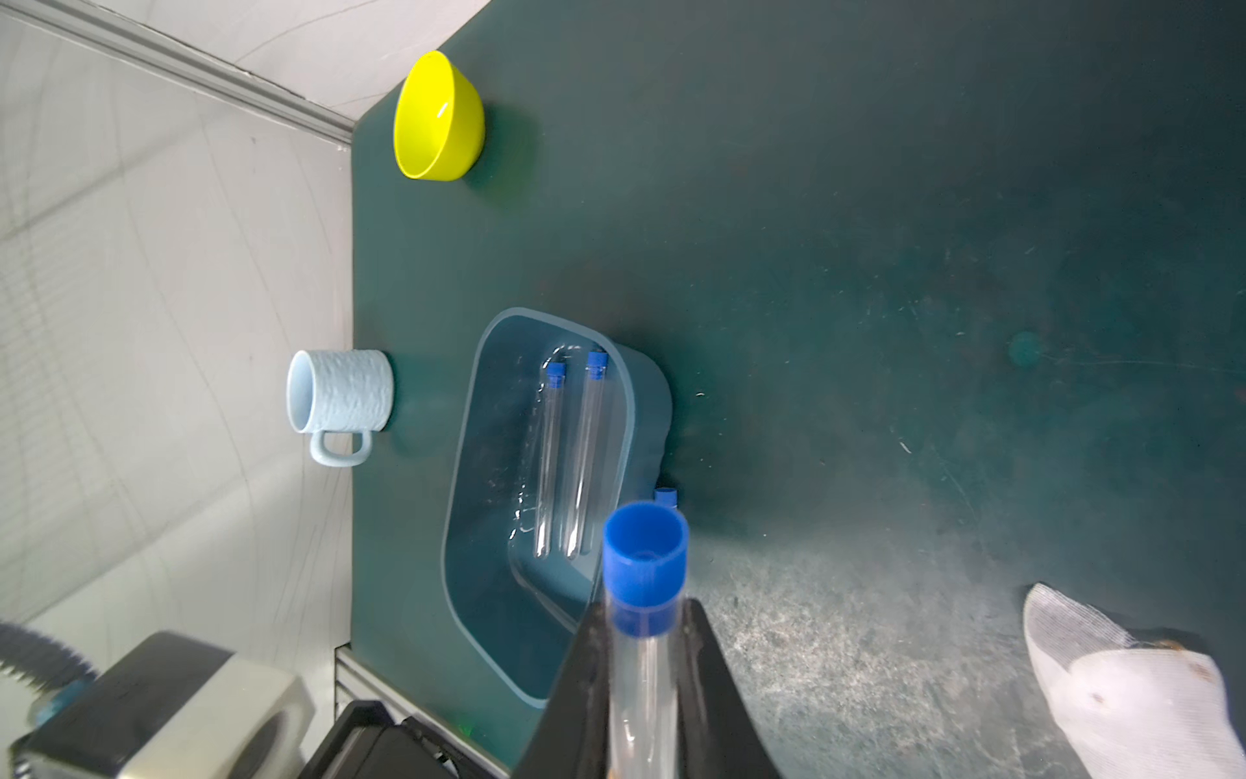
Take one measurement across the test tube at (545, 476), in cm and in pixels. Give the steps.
Actual size ≈ 16.1 cm
Edges: (539, 558), (555, 362)
Apparent size = sqrt((555 - 539)^2 + (558 - 362)^2) = 197 px
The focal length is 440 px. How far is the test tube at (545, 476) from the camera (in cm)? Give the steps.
Depth = focal length * actual size / apparent size = 440 * 16.1 / 197 = 36.0 cm
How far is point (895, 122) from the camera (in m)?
0.239
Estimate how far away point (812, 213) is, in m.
0.263
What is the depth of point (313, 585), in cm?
60.4
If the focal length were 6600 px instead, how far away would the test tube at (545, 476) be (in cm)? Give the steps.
Depth = focal length * actual size / apparent size = 6600 * 16.1 / 197 = 539.4 cm
